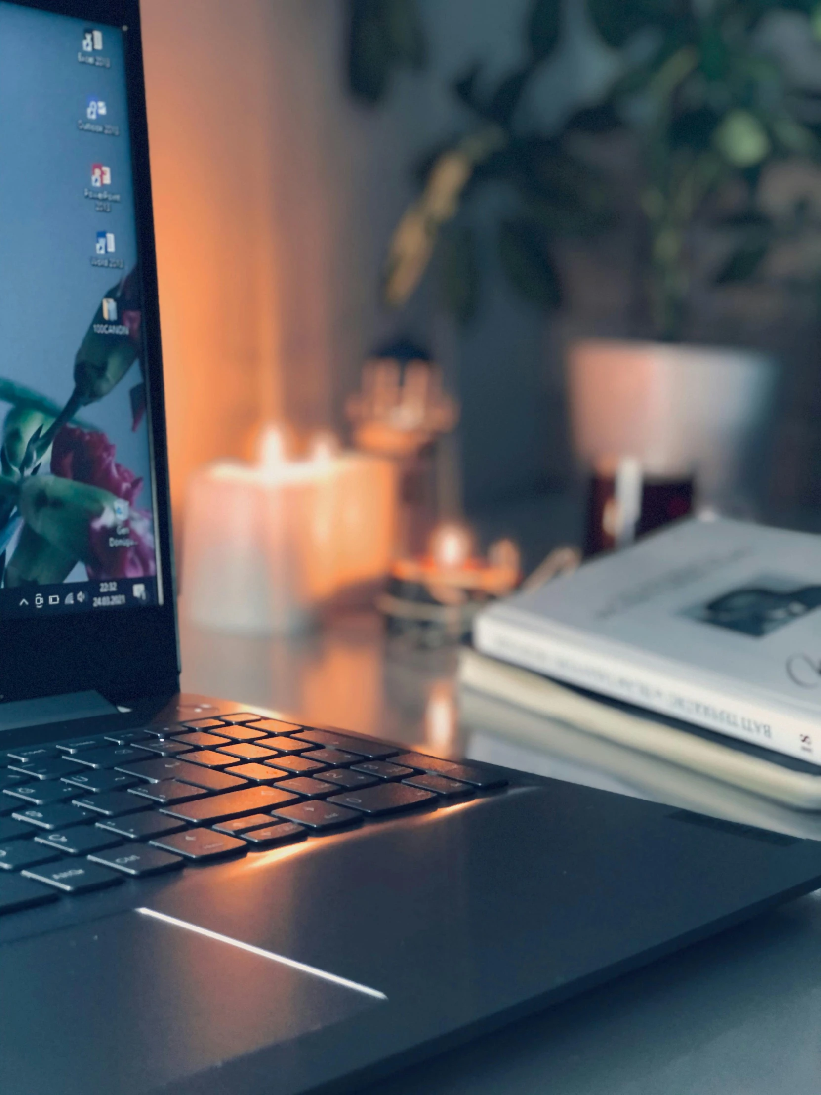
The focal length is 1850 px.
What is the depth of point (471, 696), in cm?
68.2
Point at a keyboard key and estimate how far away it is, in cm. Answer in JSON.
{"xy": [230, 805], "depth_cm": 49.3}
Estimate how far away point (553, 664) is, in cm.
65.4
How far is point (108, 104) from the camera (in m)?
0.581
